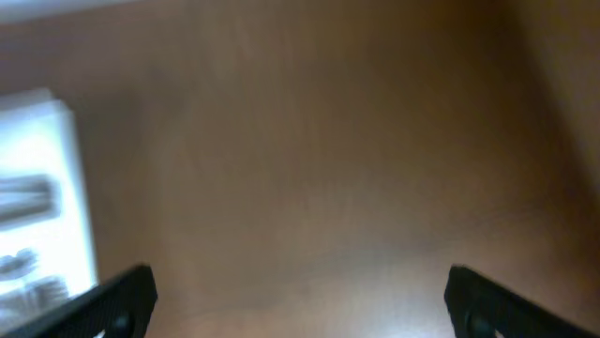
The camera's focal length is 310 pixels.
Query: How far does the point at 402,244 sit from the point at 442,120?
A) 89mm
B) 165mm
Result: B
Query: Depth to the point at 282,65, please.
A) 262mm
B) 831mm
C) 566mm
D) 385mm
Result: D
Query: How far does the point at 458,146 lie from the point of view of this shot?
A) 193mm
B) 378mm
Result: B
Query: Report the depth value at the point at 175,179.
A) 348mm
B) 757mm
Result: A
Query: What is the depth value of the point at 442,120?
A) 228mm
B) 384mm
Result: B
Query: Taking depth into account, what's the distance between the point at 318,295 and the point at 282,65?
A) 177mm
B) 72mm
C) 278mm
D) 112mm
Result: C
Query: Not the pixel distance, the real one: how far is the point at 175,179 from the point at 186,66?
A) 492mm
B) 265mm
C) 143mm
D) 912mm
Result: C
Query: Is the separation between the point at 318,295 and the camera under 200mm?
A) Yes
B) No
Result: B
